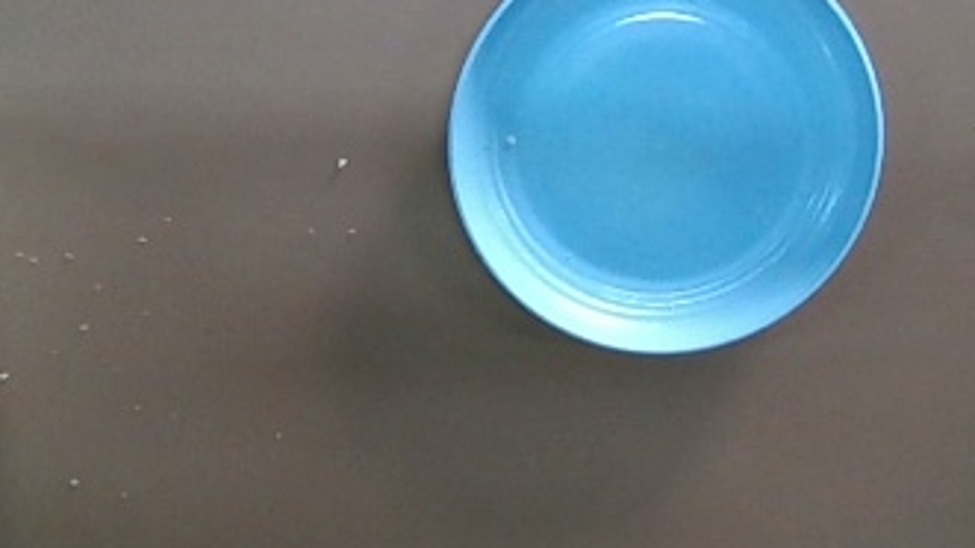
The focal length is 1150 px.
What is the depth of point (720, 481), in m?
0.584
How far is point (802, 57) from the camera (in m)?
0.521
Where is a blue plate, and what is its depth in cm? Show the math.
Position in the image: (670, 104)
Endpoints: (449, 139), (882, 139)
Apparent size = 882 - 449 = 433 px
Actual size ≈ 19.7 cm
Distance = focal length × actual size / apparent size = 1150 × 19.7 / 433 = 52.3 cm
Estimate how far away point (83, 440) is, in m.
0.565
